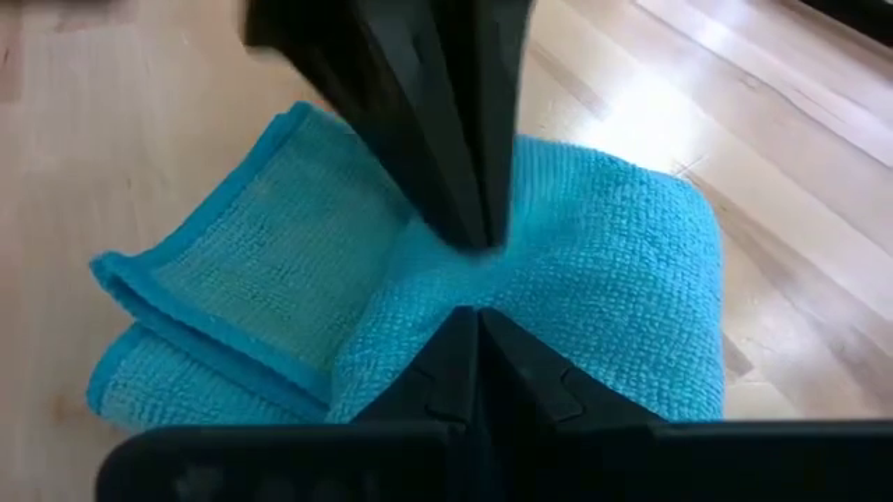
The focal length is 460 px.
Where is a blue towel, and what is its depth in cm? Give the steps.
Position in the image: (289, 299)
Opposite edges: (94, 269), (720, 257)
Span in pixels = sqrt((720 - 94)^2 + (269 - 257)^2) = 626 px
Physical span: about 15.9 cm
Distance from the camera = focal length * physical span / span in pixels = 460 * 15.9 / 626 = 11.7 cm
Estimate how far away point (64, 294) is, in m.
0.117
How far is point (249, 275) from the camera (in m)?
0.124
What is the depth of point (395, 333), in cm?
10.2
